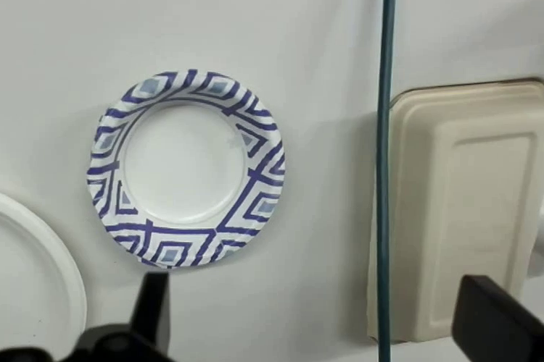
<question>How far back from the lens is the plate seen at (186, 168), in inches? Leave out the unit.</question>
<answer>16.9</answer>
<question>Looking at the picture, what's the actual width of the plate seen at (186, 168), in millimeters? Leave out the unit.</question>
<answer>149</answer>
